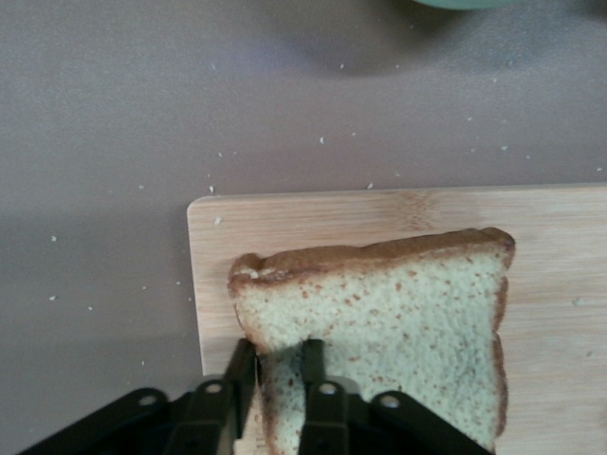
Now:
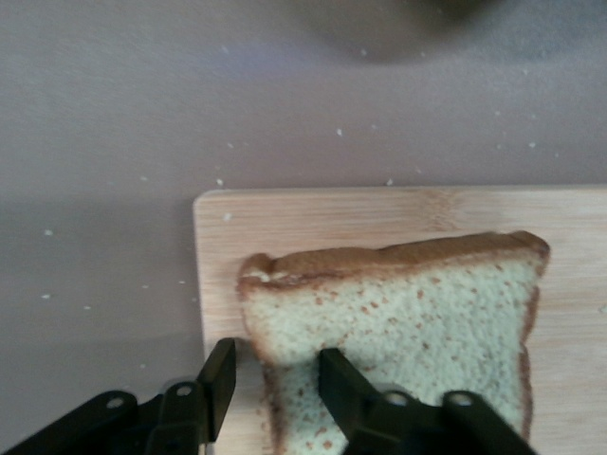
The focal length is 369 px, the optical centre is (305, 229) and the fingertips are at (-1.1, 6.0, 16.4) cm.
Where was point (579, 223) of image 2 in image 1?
[549, 220]
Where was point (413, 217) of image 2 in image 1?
[391, 218]
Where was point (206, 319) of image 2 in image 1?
[200, 317]
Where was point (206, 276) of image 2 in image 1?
[199, 276]
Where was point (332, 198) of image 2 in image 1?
[315, 202]
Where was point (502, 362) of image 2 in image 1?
[477, 350]
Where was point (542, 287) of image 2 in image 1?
[513, 280]
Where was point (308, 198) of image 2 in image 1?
[293, 202]
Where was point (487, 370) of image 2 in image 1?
[464, 357]
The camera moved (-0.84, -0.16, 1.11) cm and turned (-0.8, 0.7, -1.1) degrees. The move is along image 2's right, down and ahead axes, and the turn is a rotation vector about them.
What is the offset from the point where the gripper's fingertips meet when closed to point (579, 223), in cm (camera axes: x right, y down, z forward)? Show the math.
Match in image 1: (549, 220)
Lens distortion: small
Without the rotation = (549, 220) rotated by (0.8, -0.7, 1.1) degrees = (543, 220)
Parallax in x = 543 - 579 = -36 px
Pixels from centre = 543 - 305 = 238 px
Depth = (focal length * move right - pixels from centre * move ahead) / parallax = (369 * (-0.84) - 238 * 1.11) / (-36) = (-309.96 - 264.18) / (-36) = -574.14 / (-36) = 15.9 cm
Right of the camera = (x - centre x) * depth / focal length = (579 - 305) * 15.9 / 369 = 11.8 cm
Down from the camera = (y - centre y) * depth / focal length = (223 - 229) * 15.9 / 369 = -0.3 cm
From the fingertips = (right, down, depth) - fingertips = (11.8, -0.3, 15.9) - (-1.1, 6.0, 16.4) = (12.9, -6.3, -0.5) cm
Between the fingers? no
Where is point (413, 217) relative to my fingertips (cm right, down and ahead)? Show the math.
Match in image 1: (391, 218)
Lens distortion: small
Without the rotation = (391, 218) rotated by (0.8, -0.7, 1.1) degrees = (387, 214)
Parallax in x = 387 - 413 = -26 px
Pixels from centre = 387 - 305 = 82 px
Depth = (focal length * move right - pixels from centre * move ahead) / parallax = (369 * (-0.84) - 82 * 1.11) / (-26) = (-309.96 - 91.02) / (-26) = -400.98 / (-26) = 15.4 cm
Right of the camera = (x - centre x) * depth / focal length = (413 - 305) * 15.4 / 369 = 4.5 cm
Down from the camera = (y - centre y) * depth / focal length = (217 - 229) * 15.4 / 369 = -0.5 cm
From the fingertips = (right, down, depth) - fingertips = (4.5, -0.5, 15.4) - (-1.1, 6.0, 16.4) = (5.6, -6.5, -1.0) cm
Between the fingers? no
